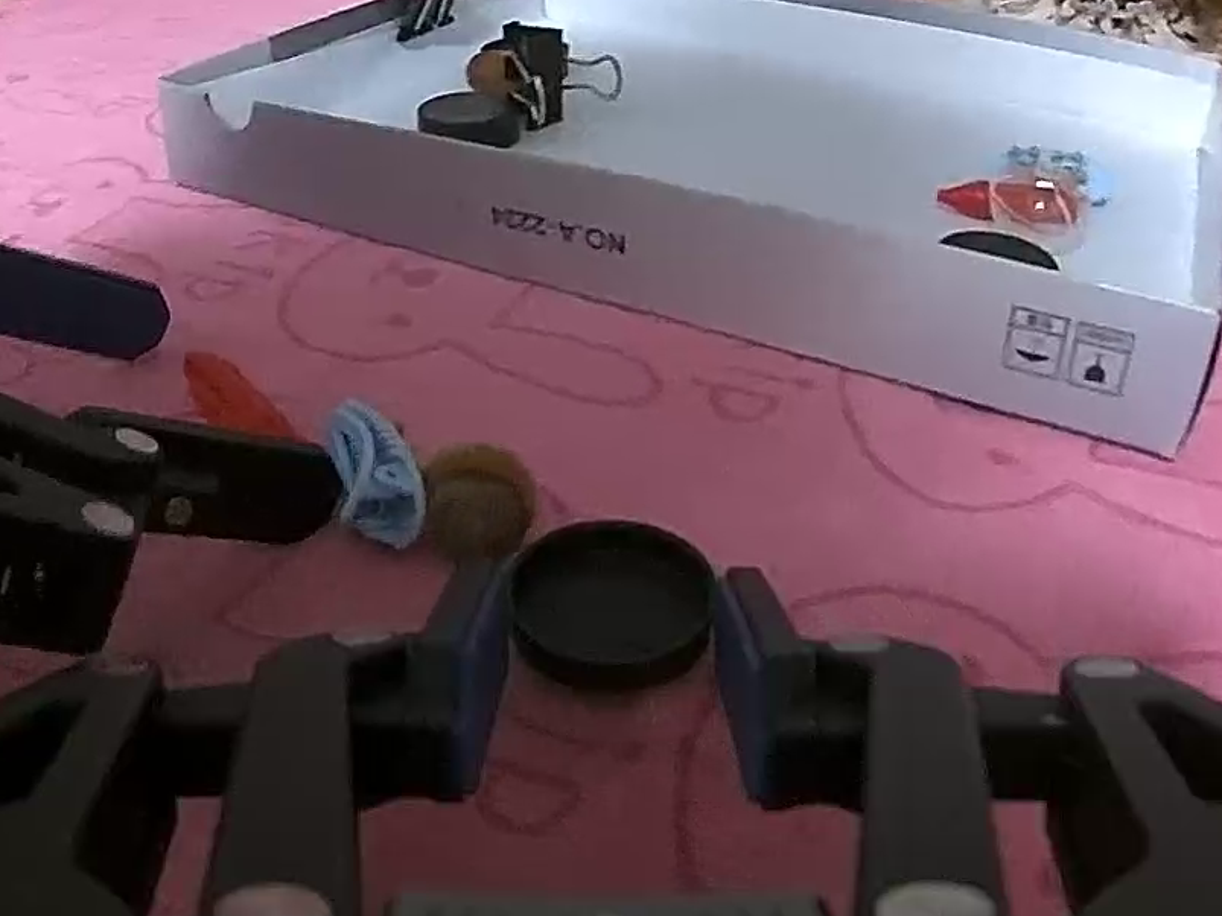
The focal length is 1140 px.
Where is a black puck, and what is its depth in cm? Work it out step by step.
Location: (607, 600)
Edges: (612, 522), (612, 691)
Apparent size = 691 − 522 = 169 px
True size ≈ 2.6 cm
Depth = focal length × true size / apparent size = 1140 × 2.6 / 169 = 17.5 cm
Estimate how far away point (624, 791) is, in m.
0.153
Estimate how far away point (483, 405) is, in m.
0.238
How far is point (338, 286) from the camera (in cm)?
28.3
